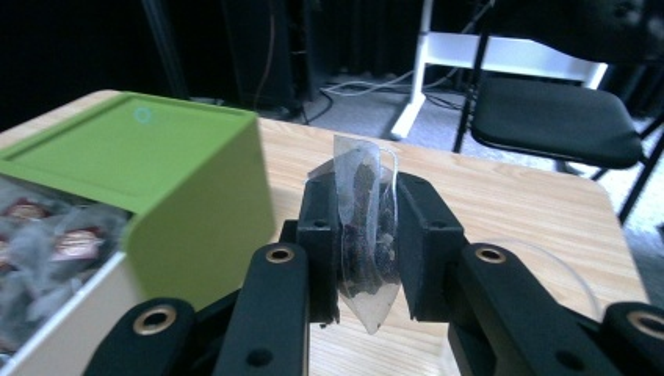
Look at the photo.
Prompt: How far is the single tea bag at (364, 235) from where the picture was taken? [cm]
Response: About 9.0 cm from the camera.

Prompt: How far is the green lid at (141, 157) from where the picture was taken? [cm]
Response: About 22.2 cm from the camera.

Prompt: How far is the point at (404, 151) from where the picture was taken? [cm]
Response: About 44.5 cm from the camera.

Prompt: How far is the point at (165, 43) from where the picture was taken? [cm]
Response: About 133.6 cm from the camera.

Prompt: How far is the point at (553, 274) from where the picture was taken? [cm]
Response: About 29.1 cm from the camera.

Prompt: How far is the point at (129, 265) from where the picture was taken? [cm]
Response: About 17.2 cm from the camera.

